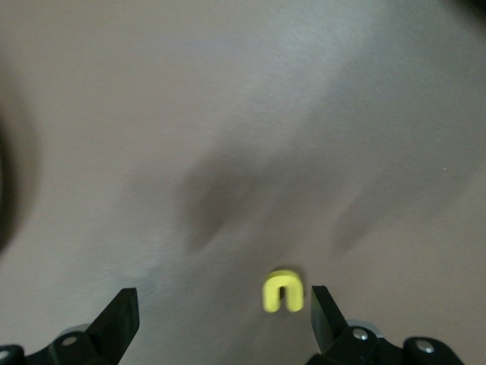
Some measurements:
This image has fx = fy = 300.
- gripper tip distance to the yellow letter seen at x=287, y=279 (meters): 0.042
